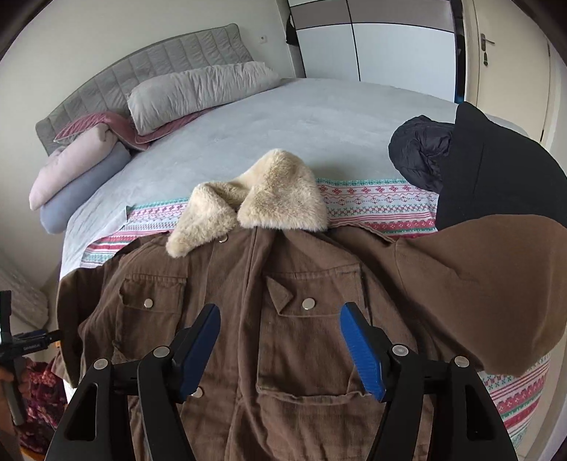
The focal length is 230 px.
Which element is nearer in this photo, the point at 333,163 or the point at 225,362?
the point at 225,362

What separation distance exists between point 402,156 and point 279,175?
0.872 ft

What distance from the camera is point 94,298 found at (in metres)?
0.310

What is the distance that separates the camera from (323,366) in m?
0.196

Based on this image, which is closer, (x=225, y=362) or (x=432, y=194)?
(x=225, y=362)

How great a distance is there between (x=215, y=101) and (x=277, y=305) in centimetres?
125.7

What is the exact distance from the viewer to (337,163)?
50.2 centimetres

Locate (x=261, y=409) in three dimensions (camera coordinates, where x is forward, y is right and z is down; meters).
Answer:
(0.170, -0.022, 0.172)

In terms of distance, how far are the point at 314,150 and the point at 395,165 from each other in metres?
0.218

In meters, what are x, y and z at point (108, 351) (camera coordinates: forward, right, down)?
(0.235, -0.274, 0.180)

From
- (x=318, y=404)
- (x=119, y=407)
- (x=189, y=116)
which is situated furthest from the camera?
(x=189, y=116)

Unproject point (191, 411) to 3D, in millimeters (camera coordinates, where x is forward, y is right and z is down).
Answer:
(180, -105, 201)

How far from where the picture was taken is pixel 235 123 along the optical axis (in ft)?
2.833

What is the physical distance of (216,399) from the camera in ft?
0.616

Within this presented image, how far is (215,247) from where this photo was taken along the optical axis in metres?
0.316

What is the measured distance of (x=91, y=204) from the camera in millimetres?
743

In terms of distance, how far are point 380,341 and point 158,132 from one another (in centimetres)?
134.9

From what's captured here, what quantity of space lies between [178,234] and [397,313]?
12.14 inches

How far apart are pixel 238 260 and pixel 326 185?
0.238m

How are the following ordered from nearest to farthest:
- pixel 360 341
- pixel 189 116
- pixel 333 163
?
1. pixel 360 341
2. pixel 333 163
3. pixel 189 116

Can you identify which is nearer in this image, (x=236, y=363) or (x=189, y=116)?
(x=236, y=363)

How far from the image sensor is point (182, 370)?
0.062 metres

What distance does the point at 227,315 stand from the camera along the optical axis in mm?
255
